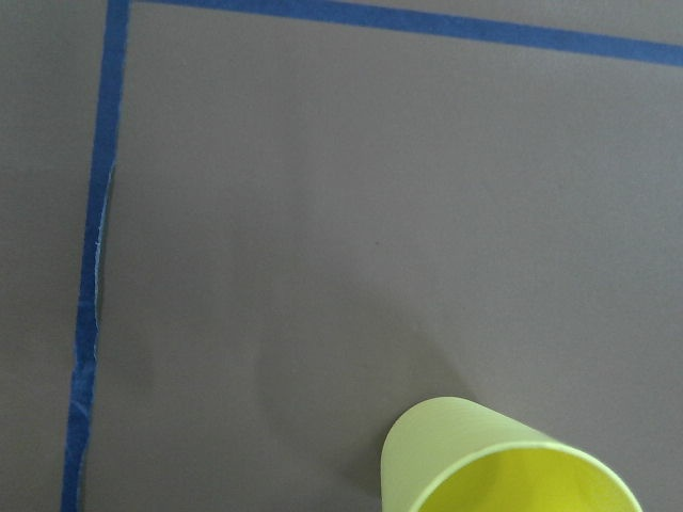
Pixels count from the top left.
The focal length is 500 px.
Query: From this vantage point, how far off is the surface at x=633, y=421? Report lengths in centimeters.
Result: Roughly 22.4 centimeters from the viewpoint.
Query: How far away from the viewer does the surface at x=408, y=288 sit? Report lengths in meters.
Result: Looks like 0.217 meters.
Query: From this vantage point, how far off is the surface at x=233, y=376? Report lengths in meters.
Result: The depth is 0.212 meters.
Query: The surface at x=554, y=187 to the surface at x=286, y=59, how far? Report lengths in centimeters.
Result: 13.1 centimeters or so.
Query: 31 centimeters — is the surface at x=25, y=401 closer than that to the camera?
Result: yes
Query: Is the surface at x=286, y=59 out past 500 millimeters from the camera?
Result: no
